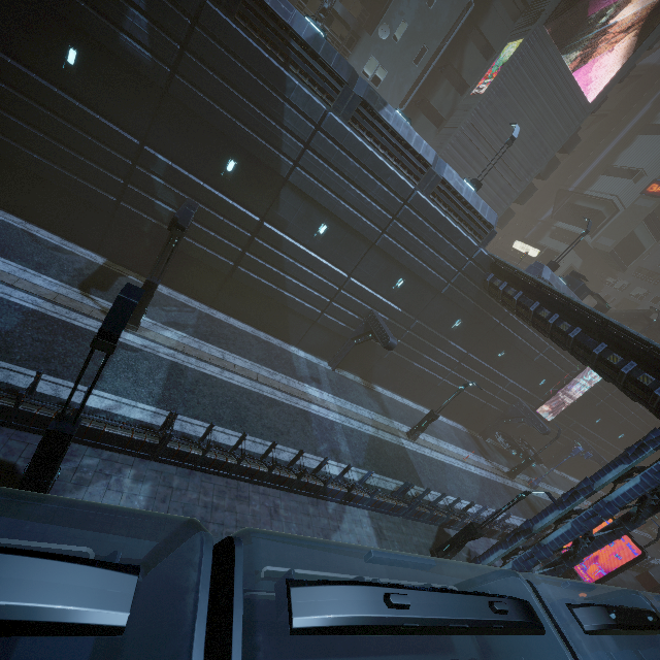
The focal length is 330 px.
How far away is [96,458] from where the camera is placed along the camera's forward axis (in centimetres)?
915

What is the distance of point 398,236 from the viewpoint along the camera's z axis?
62.8 ft

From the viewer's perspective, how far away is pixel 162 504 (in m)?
9.25

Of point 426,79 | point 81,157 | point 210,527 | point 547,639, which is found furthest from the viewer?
point 426,79

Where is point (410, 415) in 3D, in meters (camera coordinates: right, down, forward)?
(6.09, 6.41, 24.84)

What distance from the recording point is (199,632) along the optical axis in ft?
12.2

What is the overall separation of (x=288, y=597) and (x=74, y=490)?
7.02 meters

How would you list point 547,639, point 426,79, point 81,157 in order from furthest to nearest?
point 426,79 → point 81,157 → point 547,639

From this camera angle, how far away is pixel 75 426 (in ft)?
22.8

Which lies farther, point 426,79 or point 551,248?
point 551,248

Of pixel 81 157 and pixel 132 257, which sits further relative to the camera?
pixel 132 257

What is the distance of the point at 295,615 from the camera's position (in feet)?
13.8

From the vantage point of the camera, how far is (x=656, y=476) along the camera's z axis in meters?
11.5

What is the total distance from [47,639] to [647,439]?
17.0 meters

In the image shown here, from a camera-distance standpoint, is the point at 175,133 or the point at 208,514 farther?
the point at 175,133

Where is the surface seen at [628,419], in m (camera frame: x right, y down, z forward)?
(32.03, 9.57, 35.41)

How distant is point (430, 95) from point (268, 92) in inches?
794

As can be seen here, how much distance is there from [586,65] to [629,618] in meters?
113

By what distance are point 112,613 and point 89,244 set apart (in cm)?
1781

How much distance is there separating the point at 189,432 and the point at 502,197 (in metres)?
33.0

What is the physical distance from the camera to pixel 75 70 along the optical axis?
13016 millimetres

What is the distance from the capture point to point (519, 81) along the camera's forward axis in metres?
26.2

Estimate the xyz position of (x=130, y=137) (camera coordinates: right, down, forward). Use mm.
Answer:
(-8664, -8351, 14328)
